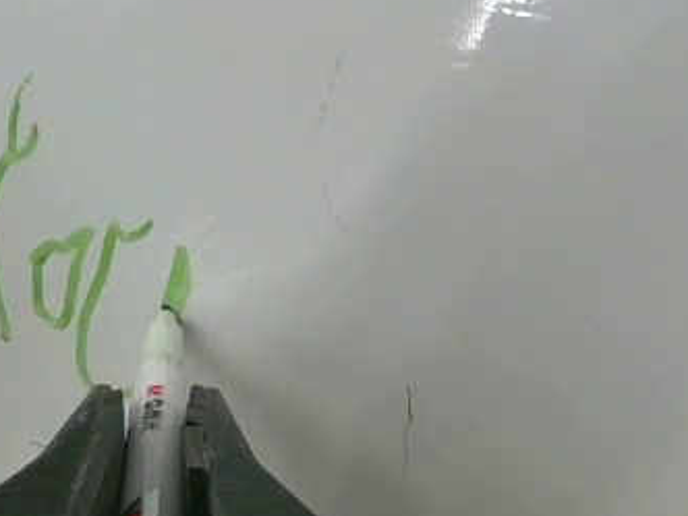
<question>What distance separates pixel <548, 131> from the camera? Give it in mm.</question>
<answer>~159 millimeters</answer>
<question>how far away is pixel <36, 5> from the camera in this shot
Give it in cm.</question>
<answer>~17.5 centimeters</answer>
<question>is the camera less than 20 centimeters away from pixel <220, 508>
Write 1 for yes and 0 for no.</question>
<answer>1</answer>
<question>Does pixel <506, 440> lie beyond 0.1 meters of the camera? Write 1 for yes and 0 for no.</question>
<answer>1</answer>
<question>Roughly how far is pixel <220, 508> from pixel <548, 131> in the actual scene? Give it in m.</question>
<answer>~0.094 meters</answer>
